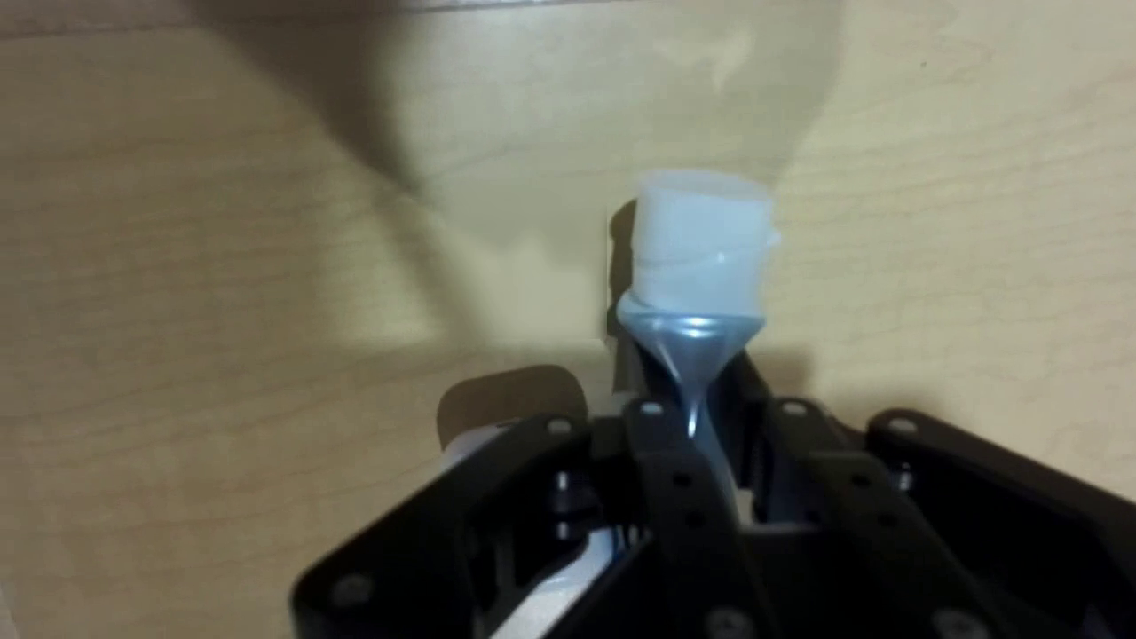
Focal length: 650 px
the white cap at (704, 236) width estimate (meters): 0.033
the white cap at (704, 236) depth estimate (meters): 0.149
